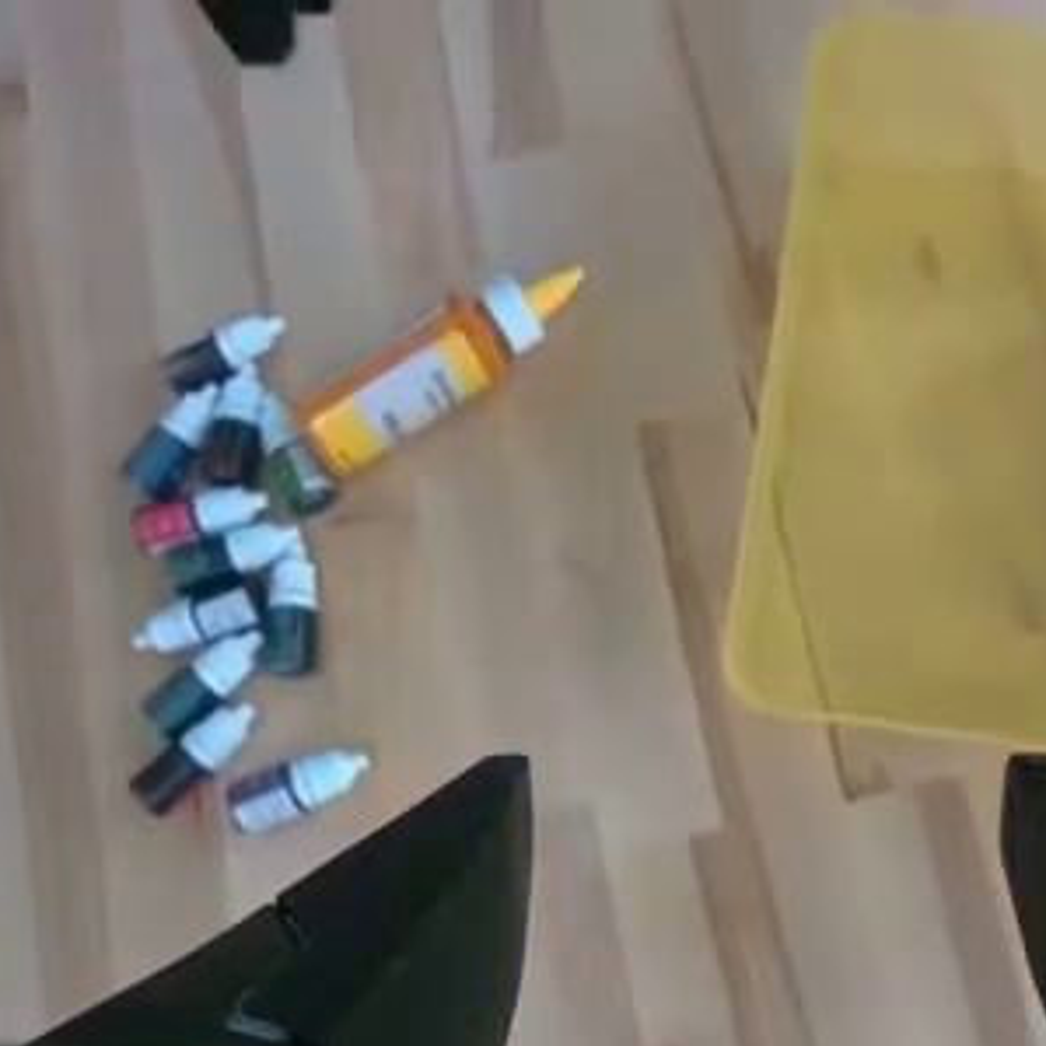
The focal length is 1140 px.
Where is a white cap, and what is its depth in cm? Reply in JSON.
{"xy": [505, 302], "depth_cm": 41.9}
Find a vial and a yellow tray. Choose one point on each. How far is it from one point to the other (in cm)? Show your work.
Vial: at (187, 764), depth: about 39.7 cm
Yellow tray: at (949, 571), depth: about 42.2 cm
Difference across the image: about 28.2 cm
Depth difference = 42.2 - 39.7 = 2.5 cm
Distance = sqrt(difference across the image^2 + depth difference^2) = sqrt(28.2^2 + 2.5^2) = 28.3 cm
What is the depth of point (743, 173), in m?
0.46
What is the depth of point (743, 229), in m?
0.45
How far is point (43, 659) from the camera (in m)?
0.42
